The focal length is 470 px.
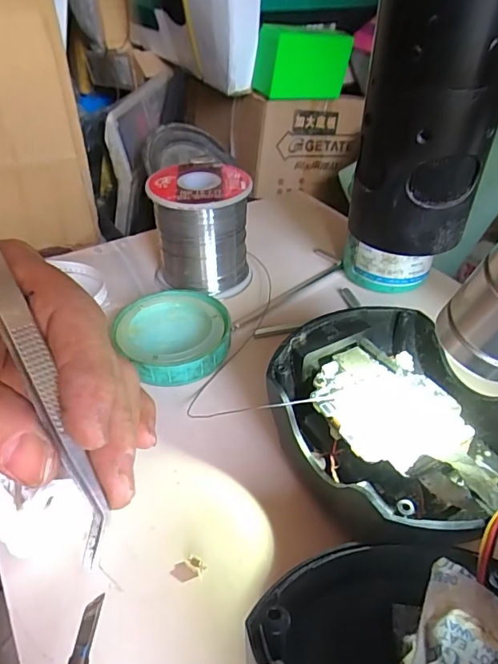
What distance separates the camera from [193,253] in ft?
0.944

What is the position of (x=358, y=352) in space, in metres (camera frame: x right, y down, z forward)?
(0.051, 0.010, 0.221)

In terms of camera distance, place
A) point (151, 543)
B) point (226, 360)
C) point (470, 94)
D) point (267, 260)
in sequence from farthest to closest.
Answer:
point (267, 260), point (226, 360), point (151, 543), point (470, 94)

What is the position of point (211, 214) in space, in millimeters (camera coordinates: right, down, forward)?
(-21, -67, 273)

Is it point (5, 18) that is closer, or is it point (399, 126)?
point (399, 126)

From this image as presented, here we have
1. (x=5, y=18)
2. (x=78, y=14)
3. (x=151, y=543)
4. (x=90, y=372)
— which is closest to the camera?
(x=90, y=372)

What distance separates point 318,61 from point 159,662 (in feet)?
2.681

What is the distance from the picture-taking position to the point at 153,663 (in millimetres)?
157

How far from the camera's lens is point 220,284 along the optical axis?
12.04 inches

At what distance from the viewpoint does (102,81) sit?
46.80 inches

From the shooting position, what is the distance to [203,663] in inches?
6.17

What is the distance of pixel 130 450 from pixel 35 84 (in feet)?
2.210

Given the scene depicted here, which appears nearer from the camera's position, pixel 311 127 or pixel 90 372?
pixel 90 372

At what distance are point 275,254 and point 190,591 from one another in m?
0.237

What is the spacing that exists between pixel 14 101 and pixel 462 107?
2.318ft

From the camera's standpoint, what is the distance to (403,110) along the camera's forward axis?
0.328 ft

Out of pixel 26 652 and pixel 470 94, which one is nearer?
pixel 470 94

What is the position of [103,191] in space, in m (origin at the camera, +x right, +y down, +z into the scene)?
(-0.270, -0.261, 0.879)

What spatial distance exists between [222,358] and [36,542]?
0.120m

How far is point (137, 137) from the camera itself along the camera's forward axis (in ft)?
2.764

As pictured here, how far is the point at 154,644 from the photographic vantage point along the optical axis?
0.530 ft

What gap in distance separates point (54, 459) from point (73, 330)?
0.040 metres

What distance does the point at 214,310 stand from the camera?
278mm
